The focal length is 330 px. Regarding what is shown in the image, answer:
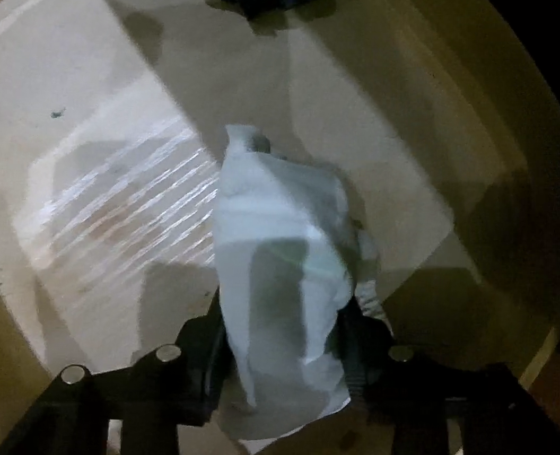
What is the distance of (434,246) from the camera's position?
0.15 meters

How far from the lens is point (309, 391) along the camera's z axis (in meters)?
0.09

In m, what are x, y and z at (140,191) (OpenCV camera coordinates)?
(-0.059, -0.014, 0.127)

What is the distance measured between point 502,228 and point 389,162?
3.31 inches

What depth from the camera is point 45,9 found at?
0.12 metres

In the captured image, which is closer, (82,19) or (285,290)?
(285,290)

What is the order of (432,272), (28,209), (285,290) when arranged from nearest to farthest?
1. (285,290)
2. (28,209)
3. (432,272)

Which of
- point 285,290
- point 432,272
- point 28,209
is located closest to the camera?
point 285,290

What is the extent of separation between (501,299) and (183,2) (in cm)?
23.9

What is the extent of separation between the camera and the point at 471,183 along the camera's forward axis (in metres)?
0.16

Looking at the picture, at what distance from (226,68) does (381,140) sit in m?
0.08

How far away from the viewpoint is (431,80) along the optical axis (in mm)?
156

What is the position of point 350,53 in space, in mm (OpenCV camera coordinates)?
(36, -89, 149)

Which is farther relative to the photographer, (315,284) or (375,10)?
(375,10)

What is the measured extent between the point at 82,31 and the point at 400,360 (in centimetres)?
19.9

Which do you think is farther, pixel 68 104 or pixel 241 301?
pixel 68 104

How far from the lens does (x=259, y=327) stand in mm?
90

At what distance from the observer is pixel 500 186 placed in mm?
160

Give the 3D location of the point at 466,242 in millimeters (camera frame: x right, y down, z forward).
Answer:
(98, 9, 152)

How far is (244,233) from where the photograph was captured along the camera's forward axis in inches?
3.58

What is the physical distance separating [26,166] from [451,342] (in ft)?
0.74

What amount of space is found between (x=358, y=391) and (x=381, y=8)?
193 mm

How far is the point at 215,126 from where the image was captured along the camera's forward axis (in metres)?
0.14
